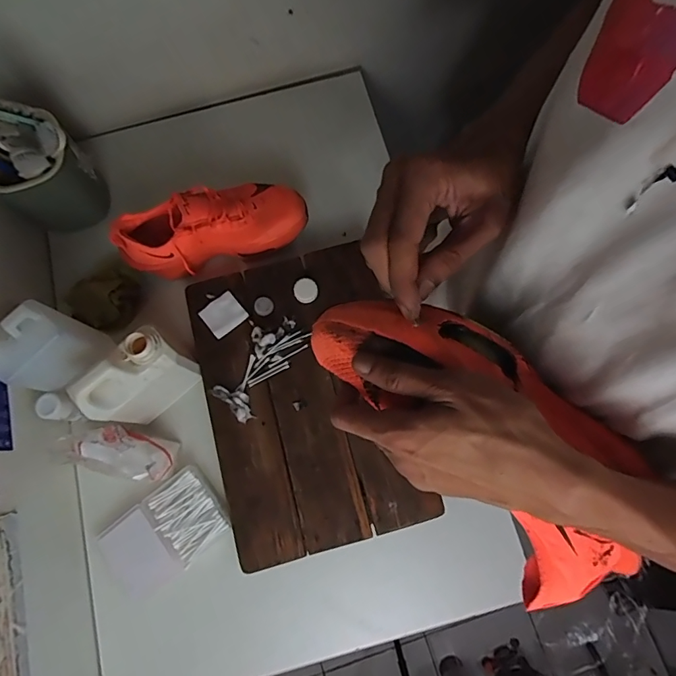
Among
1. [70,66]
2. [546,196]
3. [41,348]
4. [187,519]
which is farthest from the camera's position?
[70,66]

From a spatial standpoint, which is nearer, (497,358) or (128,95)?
(497,358)

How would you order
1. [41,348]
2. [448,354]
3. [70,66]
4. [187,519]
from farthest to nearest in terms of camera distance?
1. [70,66]
2. [187,519]
3. [41,348]
4. [448,354]

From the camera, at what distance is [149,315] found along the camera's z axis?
72.9cm

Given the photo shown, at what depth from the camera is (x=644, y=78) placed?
0.632 feet

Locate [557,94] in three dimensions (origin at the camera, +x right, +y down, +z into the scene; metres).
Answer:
(0.138, -0.153, 0.281)

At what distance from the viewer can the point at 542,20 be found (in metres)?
0.805

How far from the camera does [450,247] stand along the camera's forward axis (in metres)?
0.285

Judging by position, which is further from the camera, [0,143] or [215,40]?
[215,40]

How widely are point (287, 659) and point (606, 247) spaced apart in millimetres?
638

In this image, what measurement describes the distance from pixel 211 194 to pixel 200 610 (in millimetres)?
602

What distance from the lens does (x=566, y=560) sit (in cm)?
30.3

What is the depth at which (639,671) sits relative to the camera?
1.229 meters

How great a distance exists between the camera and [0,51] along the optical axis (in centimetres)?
64.2

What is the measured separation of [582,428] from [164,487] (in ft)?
1.806

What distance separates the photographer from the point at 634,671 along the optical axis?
1.221 metres

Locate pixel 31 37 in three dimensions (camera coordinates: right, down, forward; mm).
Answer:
(-438, -430, 640)

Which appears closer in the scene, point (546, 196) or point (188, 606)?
point (546, 196)

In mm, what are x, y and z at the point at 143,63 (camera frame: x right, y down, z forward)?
(-314, -444, 724)

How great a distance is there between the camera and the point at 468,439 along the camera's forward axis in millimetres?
254

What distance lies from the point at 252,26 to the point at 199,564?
33.41 inches

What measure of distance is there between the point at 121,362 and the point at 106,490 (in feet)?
0.942

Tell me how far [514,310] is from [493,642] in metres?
1.330
